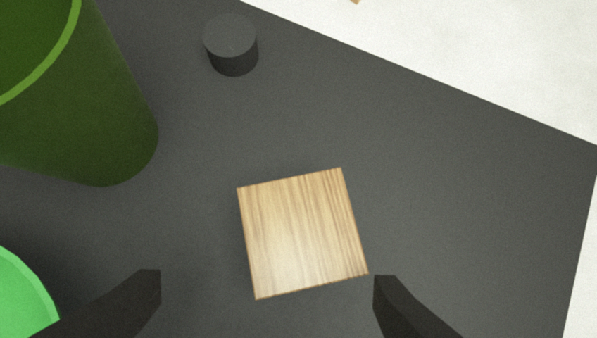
If I'm looking through this camera, how far away is the block at (300, 233)? Use inches. approx. 5.9 inches
Estimate the distance between the camera and point (312, 277). Use inches. approx. 5.6 inches
distance the block at (300, 233) and the cup at (70, 96)
Use inches. approx. 4.0 inches
Depth to the cup at (70, 96), please. Use inches. approx. 4.8 inches
Could you check if the cylinder at (231, 44) is closer to the camera than 3.4 inches? Reply YES or NO. NO
